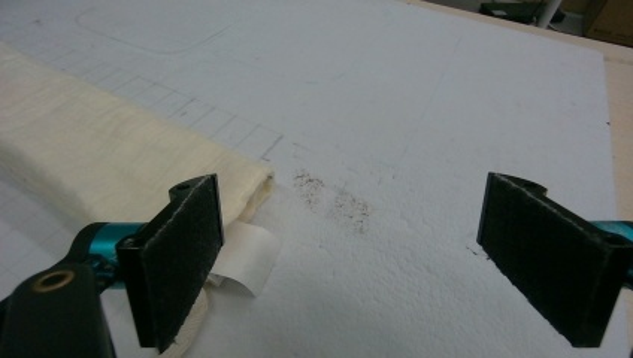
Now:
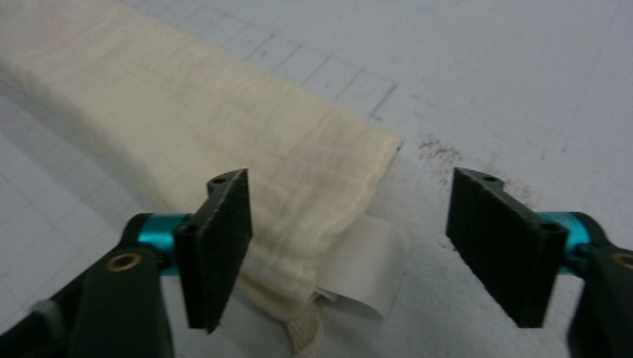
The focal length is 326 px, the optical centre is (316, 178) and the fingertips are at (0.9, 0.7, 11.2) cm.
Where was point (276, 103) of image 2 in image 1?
[184, 148]
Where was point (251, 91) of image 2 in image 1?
[166, 139]
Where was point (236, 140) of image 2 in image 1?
[151, 173]
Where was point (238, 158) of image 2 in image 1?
[150, 185]
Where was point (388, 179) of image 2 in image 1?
[269, 202]
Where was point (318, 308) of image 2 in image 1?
[207, 292]
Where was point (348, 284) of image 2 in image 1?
[228, 270]
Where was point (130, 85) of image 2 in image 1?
[66, 136]
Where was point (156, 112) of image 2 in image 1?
[87, 156]
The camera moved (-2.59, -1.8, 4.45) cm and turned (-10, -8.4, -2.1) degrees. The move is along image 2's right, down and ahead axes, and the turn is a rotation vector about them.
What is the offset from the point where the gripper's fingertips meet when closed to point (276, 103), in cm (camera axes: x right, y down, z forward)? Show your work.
Match in image 1: (184, 148)
Lens distortion: small
Corrected for the turn = (184, 148) rotated by (10, 8.4, 2.1) degrees = (236, 88)
Disparity in x = 236 - 276 = -40 px
Pixels from centre = 236 - 316 = -80 px
Depth = (focal length * move right - pixels from centre * move ahead) / disparity = (326 * (-2.59) - (-80) * 4.45) / (-40) = (-844.34 - (-356)) / (-40) = -488.34 / (-40) = 12.2 cm
Right of the camera = (x - centre x) * depth / focal length = (276 - 316) * 12.2 / 326 = -1.5 cm
Down from the camera = (y - centre y) * depth / focal length = (103 - 178) * 12.2 / 326 = -2.8 cm
From the fingertips = (right, down, depth) - fingertips = (-1.5, -2.8, 12.2) - (0.9, 0.7, 11.2) = (-2.4, -3.5, 1.0) cm
Is that point where the fingertips would close? no
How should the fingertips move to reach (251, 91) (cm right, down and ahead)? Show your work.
Match in image 1: (166, 139)
Lens distortion: small
Corrected for the turn = (166, 139) rotated by (10, 8.4, 2.1) degrees = (219, 79)
Disparity in x = 219 - 251 = -32 px
Pixels from centre = 219 - 316 = -97 px
Depth = (focal length * move right - pixels from centre * move ahead) / disparity = (326 * (-2.59) - (-97) * 4.45) / (-32) = (-844.34 - (-431.65)) / (-32) = -412.69 / (-32) = 12.9 cm
Right of the camera = (x - centre x) * depth / focal length = (251 - 316) * 12.9 / 326 = -2.6 cm
Down from the camera = (y - centre y) * depth / focal length = (91 - 178) * 12.9 / 326 = -3.4 cm
From the fingertips = (right, down, depth) - fingertips = (-2.6, -3.4, 12.9) - (0.9, 0.7, 11.2) = (-3.5, -4.1, 1.7) cm
Is that point where the fingertips would close? no
